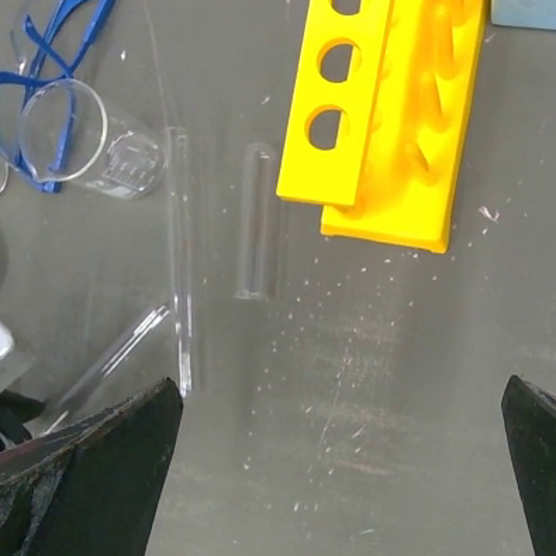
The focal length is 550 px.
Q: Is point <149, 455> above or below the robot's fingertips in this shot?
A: Below
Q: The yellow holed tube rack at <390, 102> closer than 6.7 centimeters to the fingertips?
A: No
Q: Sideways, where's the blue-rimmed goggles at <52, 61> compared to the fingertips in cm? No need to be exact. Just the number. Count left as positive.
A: +21
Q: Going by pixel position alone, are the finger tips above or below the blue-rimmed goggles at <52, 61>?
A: Below
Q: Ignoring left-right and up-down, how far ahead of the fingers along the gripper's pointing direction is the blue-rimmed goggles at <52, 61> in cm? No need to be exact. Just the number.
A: 32
